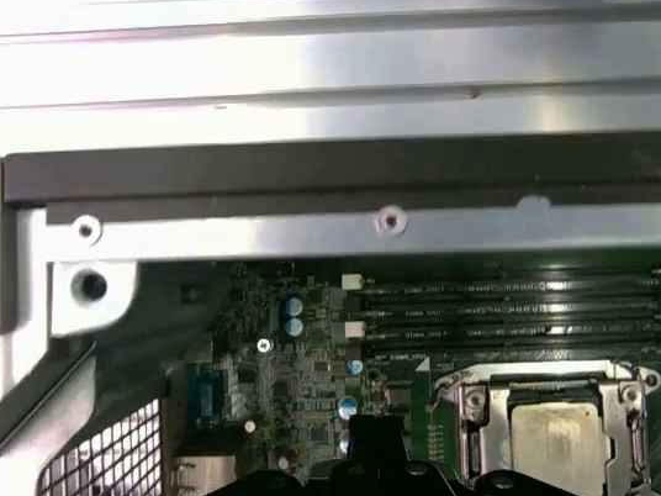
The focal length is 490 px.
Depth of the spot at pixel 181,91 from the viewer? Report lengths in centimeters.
26.3 cm.

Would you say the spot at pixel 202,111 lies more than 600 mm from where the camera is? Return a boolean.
False

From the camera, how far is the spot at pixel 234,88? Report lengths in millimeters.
263 mm.

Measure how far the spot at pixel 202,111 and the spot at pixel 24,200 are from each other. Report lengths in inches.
7.7 in.

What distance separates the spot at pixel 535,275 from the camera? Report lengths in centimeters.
22.1 cm.

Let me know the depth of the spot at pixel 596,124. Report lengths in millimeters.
254 mm.

